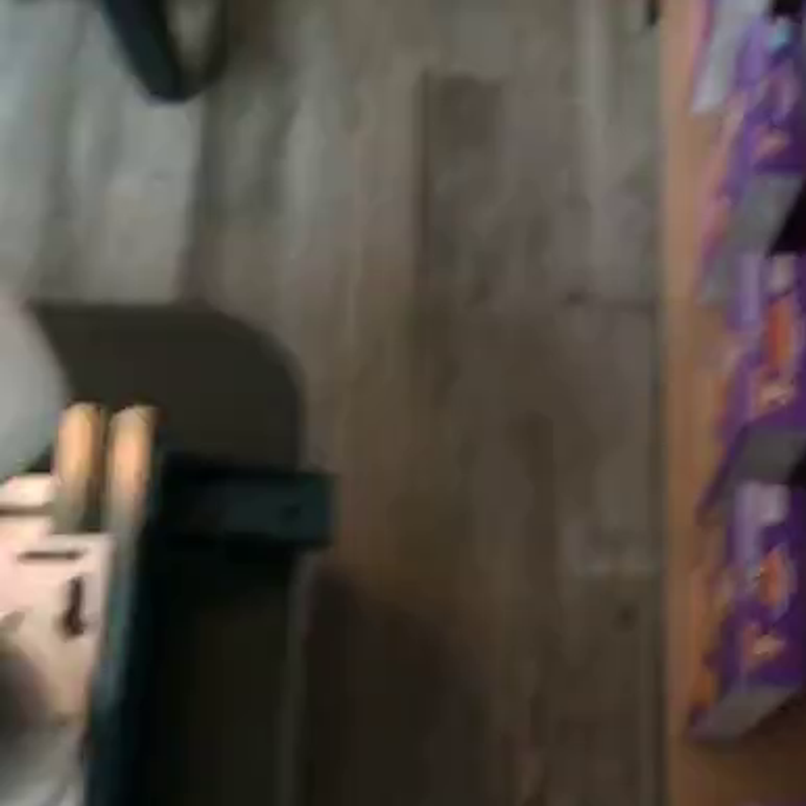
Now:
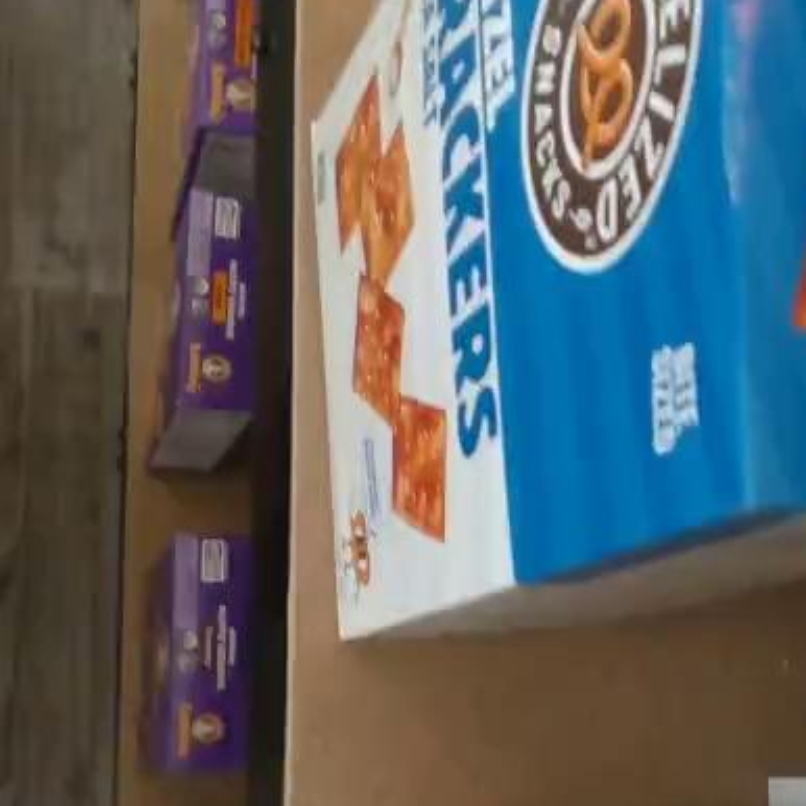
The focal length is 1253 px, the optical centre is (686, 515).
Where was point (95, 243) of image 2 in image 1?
[628, 531]
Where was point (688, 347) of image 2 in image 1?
out of view
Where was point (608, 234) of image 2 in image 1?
out of view
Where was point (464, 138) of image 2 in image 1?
out of view
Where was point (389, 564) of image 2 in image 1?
out of view
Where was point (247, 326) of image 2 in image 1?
[794, 607]
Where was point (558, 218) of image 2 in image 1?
out of view
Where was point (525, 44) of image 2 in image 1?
out of view
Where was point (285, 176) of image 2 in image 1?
out of view
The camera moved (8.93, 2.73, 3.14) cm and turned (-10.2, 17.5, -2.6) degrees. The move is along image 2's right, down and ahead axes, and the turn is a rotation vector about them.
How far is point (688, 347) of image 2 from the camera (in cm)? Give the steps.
In image 1: out of view, so can't triangulate
Depth ≈ 15.6 cm
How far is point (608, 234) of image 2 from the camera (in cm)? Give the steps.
In image 1: out of view, so can't triangulate
Depth ≈ 17.9 cm
